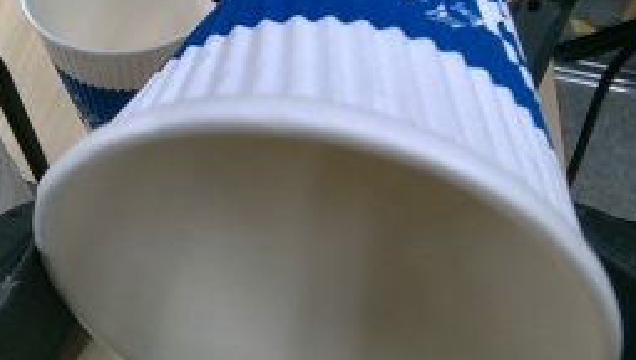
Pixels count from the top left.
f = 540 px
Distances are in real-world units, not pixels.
* **straight-line distance pixel x=488, y=28 to pixel x=40, y=73:** 11.2 inches
* **nearer item, pixel x=304, y=271 vs pixel x=40, y=73:** Pixel x=304, y=271
* **pixel x=378, y=353 depth (from camera):** 4.0 inches
